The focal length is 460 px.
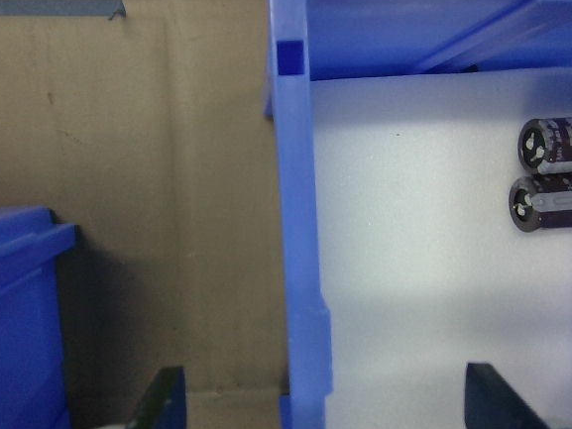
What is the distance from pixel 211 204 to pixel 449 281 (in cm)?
14.4

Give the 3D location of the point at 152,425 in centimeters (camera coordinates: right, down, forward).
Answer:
(-3.2, 5.1, 11.0)

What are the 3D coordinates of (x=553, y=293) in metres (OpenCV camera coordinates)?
(0.156, 0.046, 0.266)

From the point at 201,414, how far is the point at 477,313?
0.571 feet

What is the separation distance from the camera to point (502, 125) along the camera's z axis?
254 mm

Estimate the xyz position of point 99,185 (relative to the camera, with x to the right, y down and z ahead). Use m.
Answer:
(-0.105, -0.016, 0.259)

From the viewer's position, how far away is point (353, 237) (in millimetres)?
257

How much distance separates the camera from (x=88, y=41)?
24.9cm

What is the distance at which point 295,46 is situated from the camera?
13.6cm

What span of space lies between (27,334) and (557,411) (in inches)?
11.82

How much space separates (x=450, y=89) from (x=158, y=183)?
0.561 feet

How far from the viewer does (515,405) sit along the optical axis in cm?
11.6

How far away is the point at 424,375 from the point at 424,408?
0.02 m

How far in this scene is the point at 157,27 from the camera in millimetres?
250

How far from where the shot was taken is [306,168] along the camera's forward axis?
0.448ft

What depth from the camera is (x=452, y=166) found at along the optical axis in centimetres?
25.6

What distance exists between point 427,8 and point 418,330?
0.18 meters

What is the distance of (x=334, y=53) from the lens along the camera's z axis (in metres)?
0.20
